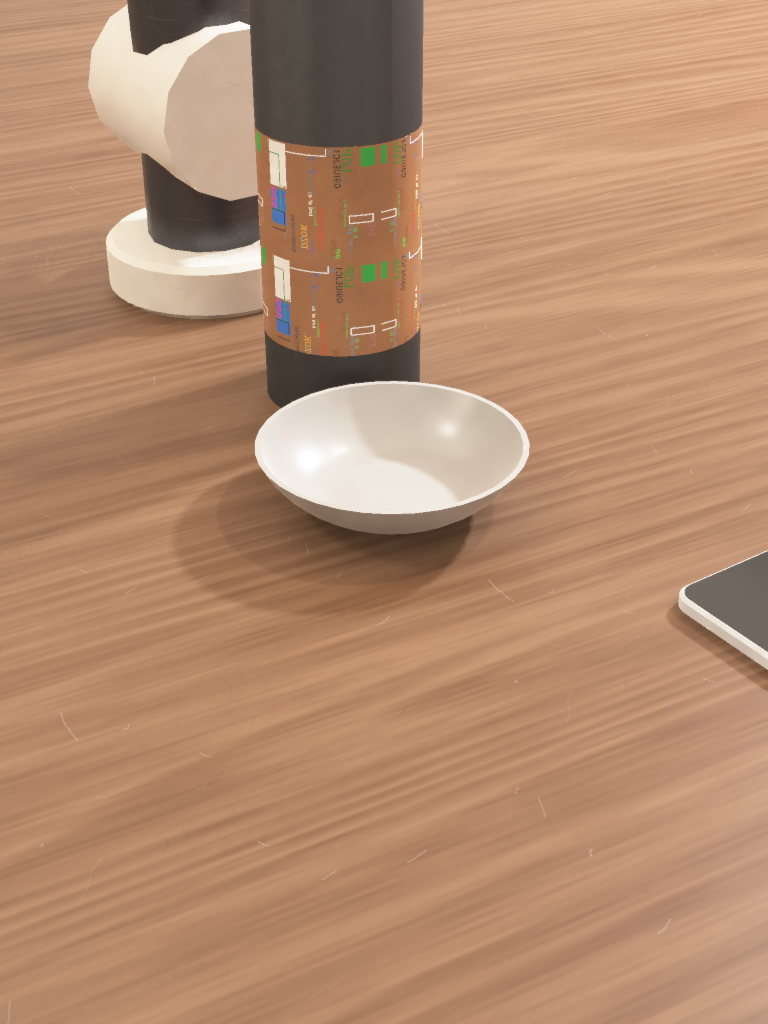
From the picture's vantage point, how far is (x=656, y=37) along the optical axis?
60.97 inches

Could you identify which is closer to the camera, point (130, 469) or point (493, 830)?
point (493, 830)

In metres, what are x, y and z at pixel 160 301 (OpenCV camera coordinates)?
(-0.140, -0.132, 0.954)

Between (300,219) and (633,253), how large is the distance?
343 mm

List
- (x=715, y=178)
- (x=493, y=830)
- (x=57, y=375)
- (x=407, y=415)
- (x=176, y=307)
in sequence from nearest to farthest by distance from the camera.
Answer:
(x=493, y=830)
(x=407, y=415)
(x=57, y=375)
(x=176, y=307)
(x=715, y=178)

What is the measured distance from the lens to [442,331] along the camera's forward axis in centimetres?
94.2

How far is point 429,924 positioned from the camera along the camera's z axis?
1.723 feet

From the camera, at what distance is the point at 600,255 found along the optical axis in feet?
3.436

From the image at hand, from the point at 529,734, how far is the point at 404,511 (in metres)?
0.133

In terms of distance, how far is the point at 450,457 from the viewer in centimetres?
79.1

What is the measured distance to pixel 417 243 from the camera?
817mm

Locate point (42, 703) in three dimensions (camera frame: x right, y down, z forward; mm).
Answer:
(-141, 79, 630)

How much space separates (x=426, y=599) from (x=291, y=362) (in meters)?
0.197

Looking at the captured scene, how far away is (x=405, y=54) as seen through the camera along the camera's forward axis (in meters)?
0.752

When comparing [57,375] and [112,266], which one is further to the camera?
[112,266]

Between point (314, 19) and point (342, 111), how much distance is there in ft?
0.151

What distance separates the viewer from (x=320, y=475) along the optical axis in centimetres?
77.9
